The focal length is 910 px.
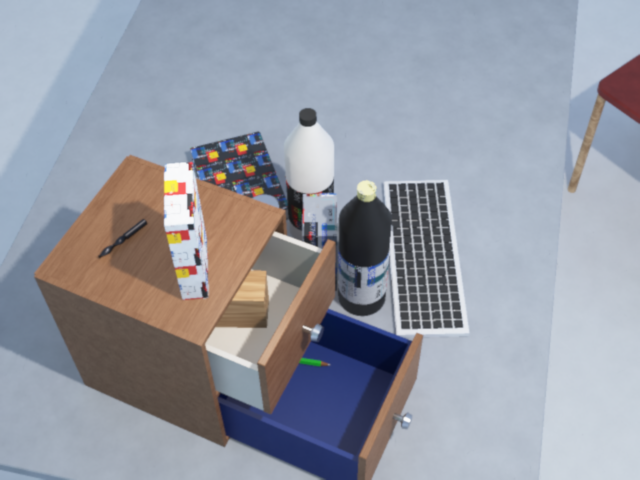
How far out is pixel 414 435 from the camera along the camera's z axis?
151.2 centimetres

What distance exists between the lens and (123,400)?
5.076ft

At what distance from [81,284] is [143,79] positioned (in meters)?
0.849

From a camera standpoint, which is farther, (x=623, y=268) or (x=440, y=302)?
(x=623, y=268)

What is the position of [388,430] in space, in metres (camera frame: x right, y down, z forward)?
(0.109, 0.303, 1.444)

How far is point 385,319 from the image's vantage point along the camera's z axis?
1648 millimetres

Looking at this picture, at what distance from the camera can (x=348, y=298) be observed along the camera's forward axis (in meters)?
1.621

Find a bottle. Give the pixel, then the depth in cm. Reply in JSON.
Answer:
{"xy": [363, 252], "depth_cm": 149.4}

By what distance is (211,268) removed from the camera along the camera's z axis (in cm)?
131.3

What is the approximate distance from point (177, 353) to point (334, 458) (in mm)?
294

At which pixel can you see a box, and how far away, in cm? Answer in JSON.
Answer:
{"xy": [186, 230], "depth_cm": 115.4}

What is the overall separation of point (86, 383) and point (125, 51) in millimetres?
861

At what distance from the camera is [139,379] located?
4.714 ft

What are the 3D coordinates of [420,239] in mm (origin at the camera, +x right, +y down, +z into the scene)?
(192, -1, 1734)

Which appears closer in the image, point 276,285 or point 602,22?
point 276,285

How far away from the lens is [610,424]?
2466 mm

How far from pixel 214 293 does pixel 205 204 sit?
0.540ft

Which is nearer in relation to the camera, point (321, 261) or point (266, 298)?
point (321, 261)

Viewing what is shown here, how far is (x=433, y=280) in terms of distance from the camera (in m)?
1.677
